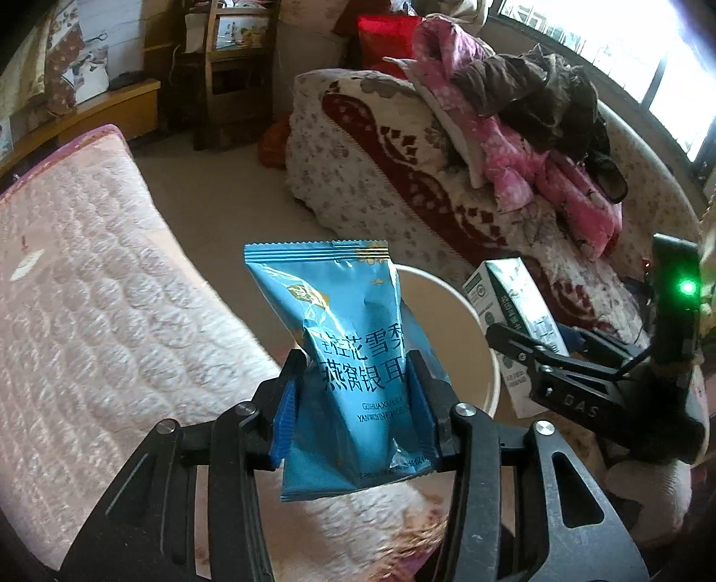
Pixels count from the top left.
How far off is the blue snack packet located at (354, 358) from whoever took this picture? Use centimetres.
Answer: 10.5
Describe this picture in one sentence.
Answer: A black gripper holds up a shiny packet in a cluttered room with a quilted surface on the left and a patterned sofa piled with clothes, while a second gripper on the right holds a carton.
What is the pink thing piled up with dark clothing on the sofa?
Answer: A piece of clothing or bedding
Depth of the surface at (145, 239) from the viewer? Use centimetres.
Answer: 21.0
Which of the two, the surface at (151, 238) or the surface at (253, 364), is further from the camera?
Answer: surface at (151, 238)
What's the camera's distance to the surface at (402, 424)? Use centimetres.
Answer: 9.6
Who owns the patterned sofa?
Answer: I can't tell who owns the sofa from the photo.
